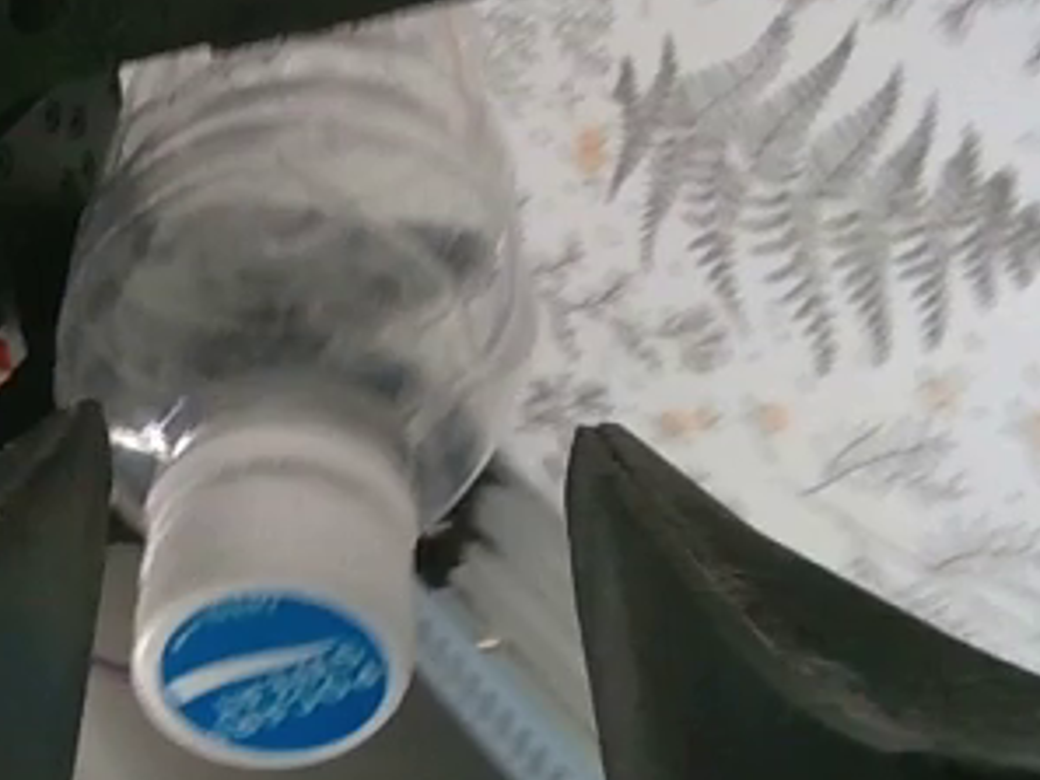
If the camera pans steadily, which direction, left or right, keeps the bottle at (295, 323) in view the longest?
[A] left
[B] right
[A]
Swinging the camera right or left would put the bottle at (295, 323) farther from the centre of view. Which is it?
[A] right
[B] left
[A]
